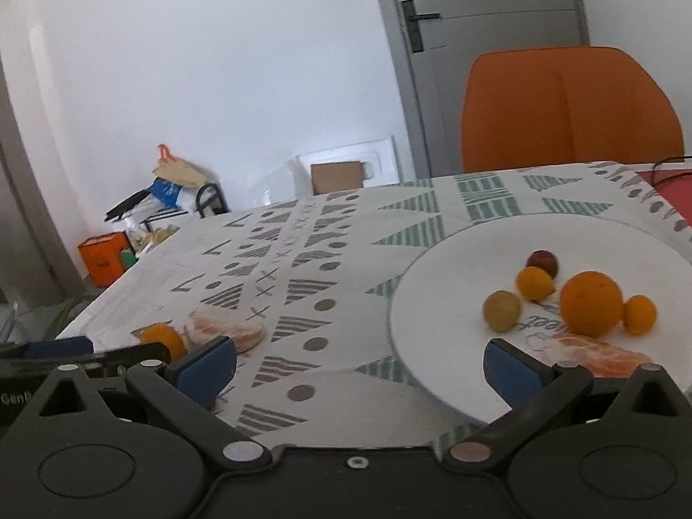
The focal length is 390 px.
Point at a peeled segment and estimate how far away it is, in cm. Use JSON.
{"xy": [591, 353], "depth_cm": 17.1}
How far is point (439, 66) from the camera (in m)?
1.47
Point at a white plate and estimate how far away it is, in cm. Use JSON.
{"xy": [450, 299], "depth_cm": 25.6}
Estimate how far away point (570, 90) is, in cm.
64.3
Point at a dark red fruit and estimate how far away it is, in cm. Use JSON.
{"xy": [541, 262], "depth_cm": 25.7}
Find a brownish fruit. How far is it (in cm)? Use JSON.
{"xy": [502, 311], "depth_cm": 22.6}
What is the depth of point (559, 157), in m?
0.67
